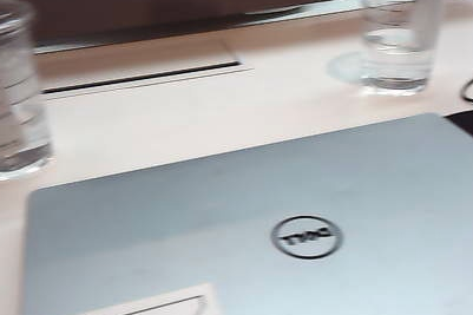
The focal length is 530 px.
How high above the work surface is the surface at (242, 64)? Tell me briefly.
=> The surface at (242, 64) is 0 mm above the work surface.
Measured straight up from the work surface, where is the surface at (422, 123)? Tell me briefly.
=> The surface at (422, 123) is 20 mm above the work surface.
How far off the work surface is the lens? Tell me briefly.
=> The camera is 223 mm above the work surface.
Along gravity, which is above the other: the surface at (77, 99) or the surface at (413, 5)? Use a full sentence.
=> Of the surface at (77, 99) and the surface at (413, 5), the surface at (413, 5) is higher.
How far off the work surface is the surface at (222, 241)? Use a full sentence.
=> Measured up from the work surface, the surface at (222, 241) is at 20 mm.
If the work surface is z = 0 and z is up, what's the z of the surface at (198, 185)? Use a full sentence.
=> Relative to the work surface, the height of the surface at (198, 185) is 20 mm.
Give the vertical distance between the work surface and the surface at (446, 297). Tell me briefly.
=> The surface at (446, 297) is 19 mm above the work surface.
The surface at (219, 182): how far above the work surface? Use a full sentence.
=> Relative to the work surface, the height of the surface at (219, 182) is 20 mm.
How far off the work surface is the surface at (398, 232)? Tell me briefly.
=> The surface at (398, 232) is 19 mm above the work surface.
